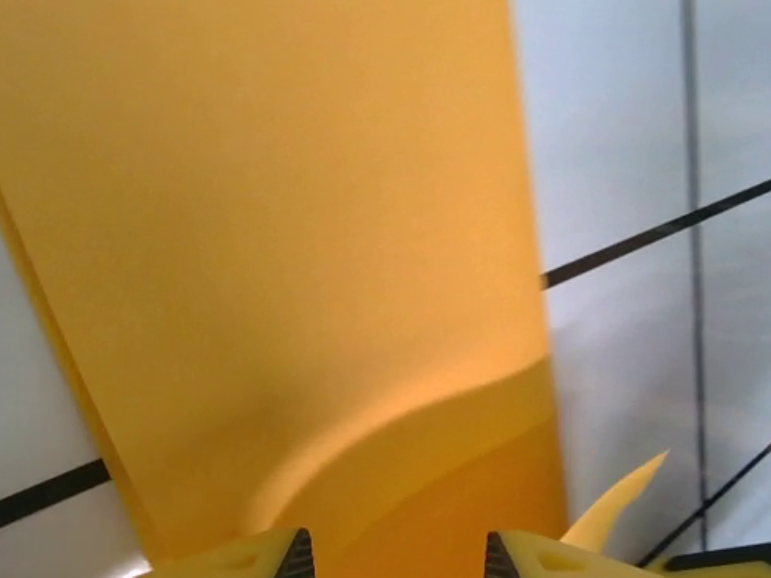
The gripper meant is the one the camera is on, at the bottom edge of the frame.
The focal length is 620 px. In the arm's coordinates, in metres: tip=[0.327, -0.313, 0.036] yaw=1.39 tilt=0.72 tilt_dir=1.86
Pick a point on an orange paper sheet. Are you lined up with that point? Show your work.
Orange paper sheet: pixel (255, 181)
Where the gripper would land if lowered straight down: (308, 498)
Error right in the image ≈ -0.009 m
Error up in the image ≈ 0.057 m
Image right, in the arm's axes = (cos(yaw), sin(yaw)) = (cos(1.39), sin(1.39)) = (0.180, 0.984)
Image up, in the arm's axes = (-sin(yaw), cos(yaw)) = (-0.984, 0.180)
Move = error right × image right + error up × image up = -0.009 × (0.180, 0.984) + 0.057 × (-0.984, 0.180) = (-0.058, 0.001) m
Target = tip + move = (0.327, -0.313) + (-0.058, 0.001) = (0.269, -0.312) m
Length of the move = √((-0.058)² + 0.001²) = 0.058 m
Lined up (within 0.02 m)? 0.058 ≥ 0.02, so no
